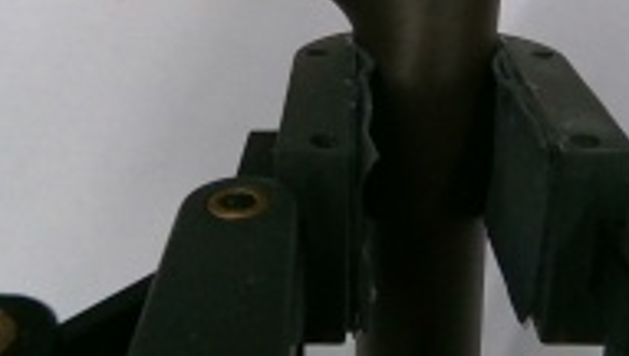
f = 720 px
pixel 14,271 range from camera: 185 millimeters
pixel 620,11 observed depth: 168 millimeters
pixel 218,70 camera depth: 188 millimeters
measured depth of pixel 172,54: 192 millimeters
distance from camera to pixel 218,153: 182 millimeters
